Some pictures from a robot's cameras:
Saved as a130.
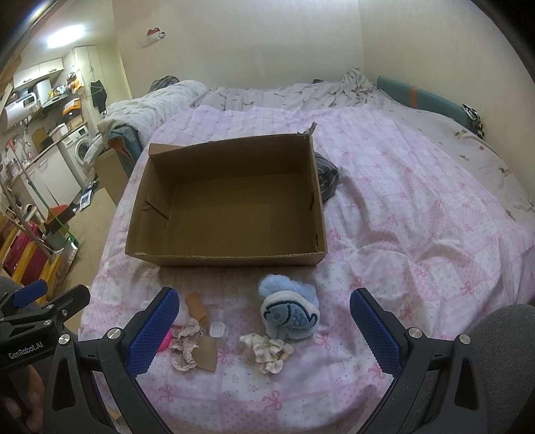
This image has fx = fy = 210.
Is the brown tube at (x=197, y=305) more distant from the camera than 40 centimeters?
No

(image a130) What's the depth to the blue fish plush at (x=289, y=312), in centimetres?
20.1 centimeters

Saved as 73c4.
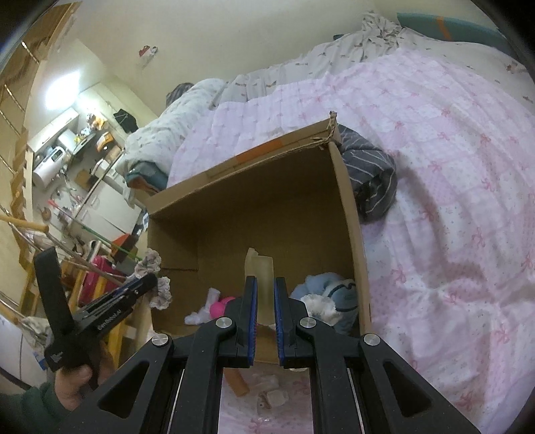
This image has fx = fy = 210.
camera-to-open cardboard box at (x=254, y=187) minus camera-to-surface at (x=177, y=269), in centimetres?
-8.4 centimeters

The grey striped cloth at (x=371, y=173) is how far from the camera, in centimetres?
23.1 centimeters

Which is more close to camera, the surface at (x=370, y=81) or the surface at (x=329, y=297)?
The surface at (x=329, y=297)

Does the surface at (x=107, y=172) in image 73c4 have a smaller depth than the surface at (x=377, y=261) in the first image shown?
No

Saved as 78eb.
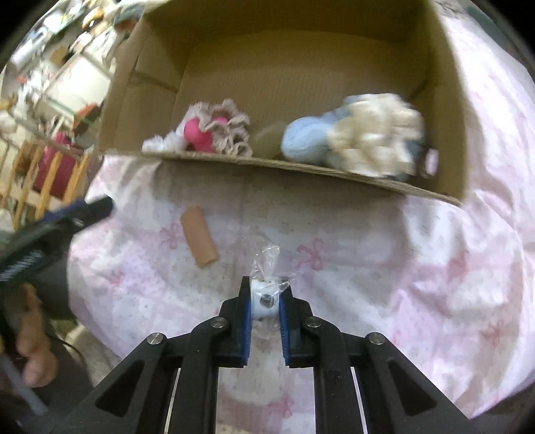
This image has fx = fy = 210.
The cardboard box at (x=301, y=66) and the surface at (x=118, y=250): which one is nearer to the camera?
The cardboard box at (x=301, y=66)

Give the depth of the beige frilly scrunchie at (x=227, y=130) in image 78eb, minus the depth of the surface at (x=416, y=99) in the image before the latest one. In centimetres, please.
-13.8 centimeters

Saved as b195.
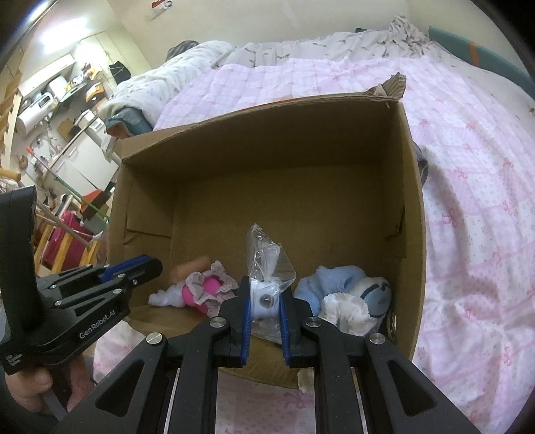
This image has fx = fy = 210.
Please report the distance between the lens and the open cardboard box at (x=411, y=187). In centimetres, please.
9.6 centimeters

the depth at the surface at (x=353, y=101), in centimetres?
10.5 centimeters

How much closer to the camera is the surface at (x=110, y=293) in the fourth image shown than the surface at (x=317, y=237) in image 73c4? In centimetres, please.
15.0 centimeters

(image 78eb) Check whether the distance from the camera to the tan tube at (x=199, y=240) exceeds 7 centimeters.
Yes

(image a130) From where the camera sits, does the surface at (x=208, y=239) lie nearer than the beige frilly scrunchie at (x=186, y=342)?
No

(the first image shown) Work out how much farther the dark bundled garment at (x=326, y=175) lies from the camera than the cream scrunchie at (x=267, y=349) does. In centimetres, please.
18.7 centimeters

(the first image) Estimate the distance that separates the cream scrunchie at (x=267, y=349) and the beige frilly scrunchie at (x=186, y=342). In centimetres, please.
10.7 centimeters

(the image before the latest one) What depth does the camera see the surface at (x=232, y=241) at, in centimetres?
16.8 centimeters

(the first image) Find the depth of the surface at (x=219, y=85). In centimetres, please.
138.3 centimeters

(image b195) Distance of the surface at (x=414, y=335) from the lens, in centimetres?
7.9 centimeters

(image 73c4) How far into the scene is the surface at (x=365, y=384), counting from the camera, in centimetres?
5.0 centimeters

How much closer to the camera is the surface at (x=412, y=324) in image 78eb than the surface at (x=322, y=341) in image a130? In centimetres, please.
10.3 centimeters

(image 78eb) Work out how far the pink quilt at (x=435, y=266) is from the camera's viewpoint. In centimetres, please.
11.2 centimeters

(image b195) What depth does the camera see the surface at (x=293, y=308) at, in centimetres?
9.1 centimeters

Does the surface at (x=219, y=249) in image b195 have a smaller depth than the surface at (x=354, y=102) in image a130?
Yes

